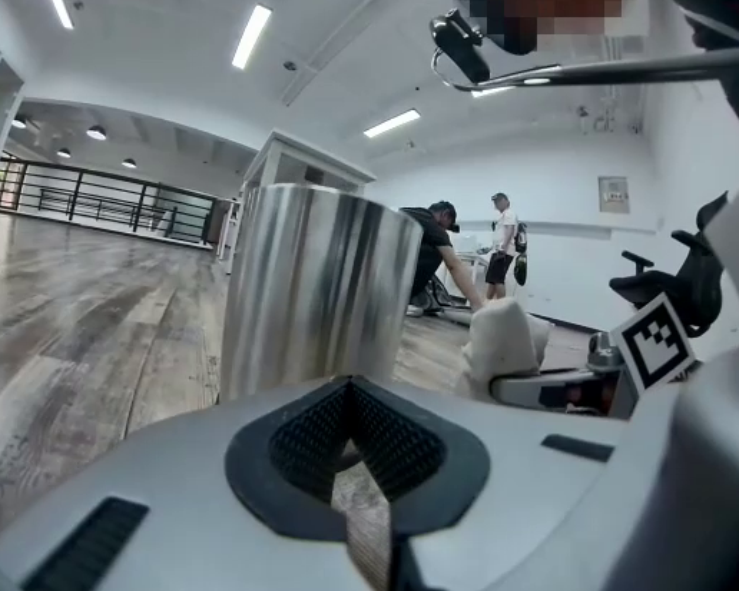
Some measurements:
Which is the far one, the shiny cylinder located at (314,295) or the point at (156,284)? The point at (156,284)
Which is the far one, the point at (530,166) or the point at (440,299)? The point at (530,166)
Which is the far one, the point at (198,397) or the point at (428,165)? The point at (428,165)
